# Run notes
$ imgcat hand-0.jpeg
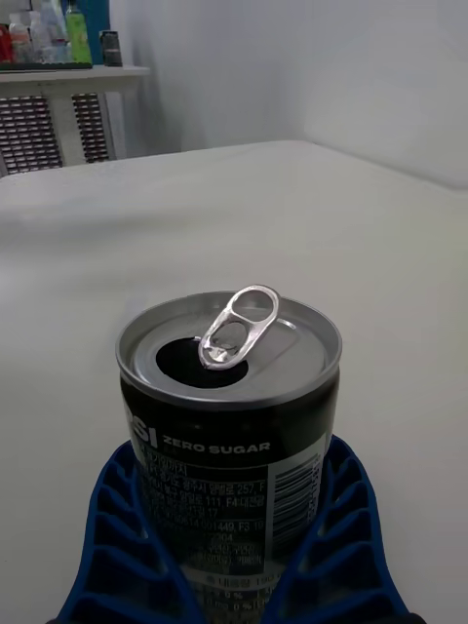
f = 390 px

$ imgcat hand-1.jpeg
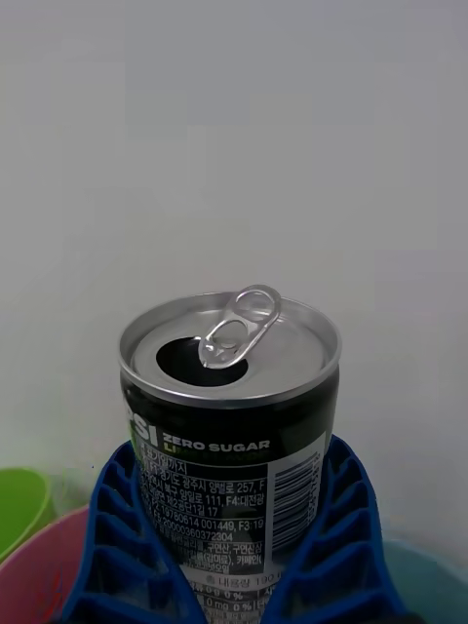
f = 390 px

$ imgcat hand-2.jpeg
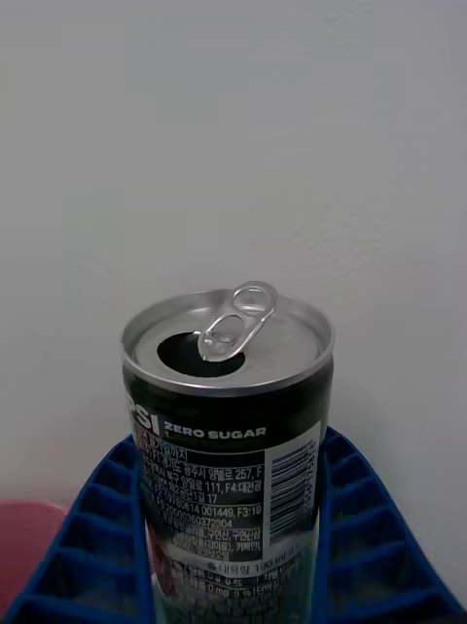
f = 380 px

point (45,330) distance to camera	10 inches
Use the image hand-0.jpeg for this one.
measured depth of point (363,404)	9 inches
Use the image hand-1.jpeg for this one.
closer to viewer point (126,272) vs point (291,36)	point (291,36)
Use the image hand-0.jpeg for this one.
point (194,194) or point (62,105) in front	point (194,194)
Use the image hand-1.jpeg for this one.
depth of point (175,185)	11 inches
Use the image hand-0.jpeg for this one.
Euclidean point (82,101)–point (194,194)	104 inches
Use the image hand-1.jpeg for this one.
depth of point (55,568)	12 inches
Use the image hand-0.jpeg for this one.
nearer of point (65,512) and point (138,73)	point (65,512)
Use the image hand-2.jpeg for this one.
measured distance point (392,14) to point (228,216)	5 inches
